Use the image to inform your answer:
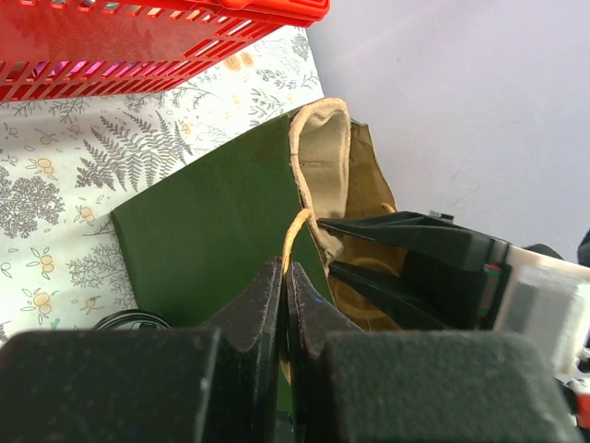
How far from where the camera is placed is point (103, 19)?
236 millimetres

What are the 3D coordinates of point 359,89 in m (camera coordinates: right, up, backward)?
(0.150, 0.280, -0.750)

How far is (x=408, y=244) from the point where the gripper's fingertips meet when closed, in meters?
0.12

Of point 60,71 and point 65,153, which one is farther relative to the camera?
point 65,153

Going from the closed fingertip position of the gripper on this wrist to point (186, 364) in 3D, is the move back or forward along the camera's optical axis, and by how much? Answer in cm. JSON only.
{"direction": "back", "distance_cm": 11.3}

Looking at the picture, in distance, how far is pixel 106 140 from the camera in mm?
403

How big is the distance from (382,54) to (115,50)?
565 mm

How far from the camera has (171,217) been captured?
29.6cm

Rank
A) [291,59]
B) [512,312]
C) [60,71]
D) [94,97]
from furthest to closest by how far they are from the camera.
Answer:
[291,59] → [94,97] → [60,71] → [512,312]

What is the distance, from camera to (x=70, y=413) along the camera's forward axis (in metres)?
0.03

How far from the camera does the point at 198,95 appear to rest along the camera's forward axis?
1.683ft

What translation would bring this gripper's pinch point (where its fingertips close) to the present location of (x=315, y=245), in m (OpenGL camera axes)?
(0.018, 0.006, -0.072)

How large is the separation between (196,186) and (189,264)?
0.07 meters

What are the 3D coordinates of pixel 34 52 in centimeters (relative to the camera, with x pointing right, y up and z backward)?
(-17.8, 12.1, -25.1)

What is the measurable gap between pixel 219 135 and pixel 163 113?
8.9 centimetres

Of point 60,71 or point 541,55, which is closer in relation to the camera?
point 60,71

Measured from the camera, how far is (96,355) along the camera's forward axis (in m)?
0.03

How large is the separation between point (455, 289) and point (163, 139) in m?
0.38

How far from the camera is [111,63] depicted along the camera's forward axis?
1.023 feet

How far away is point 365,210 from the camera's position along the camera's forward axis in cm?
29.7

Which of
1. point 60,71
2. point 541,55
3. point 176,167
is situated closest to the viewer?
point 60,71

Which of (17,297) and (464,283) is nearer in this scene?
(464,283)

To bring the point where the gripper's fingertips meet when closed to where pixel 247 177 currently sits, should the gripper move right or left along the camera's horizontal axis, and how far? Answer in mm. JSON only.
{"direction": "left", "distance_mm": 24}

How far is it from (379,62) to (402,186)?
252mm

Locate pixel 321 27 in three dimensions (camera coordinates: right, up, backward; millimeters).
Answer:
(72, 425, -773)

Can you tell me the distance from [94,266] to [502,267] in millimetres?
362

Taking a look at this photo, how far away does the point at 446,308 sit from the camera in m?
0.23
